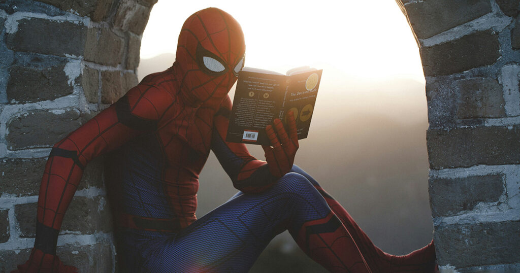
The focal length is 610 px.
Operator: How much distance separates the camera from the spider-man mask at column 208, row 56? Report lengths in m.
Robot: 1.49 m
Operator: Jaw opening for the red glove at column 281, row 147? Report lengths in m.
Robot: 0.09 m
Operator: distance camera the open book at column 271, row 102
Report lengths in m.
Robot: 1.47 m
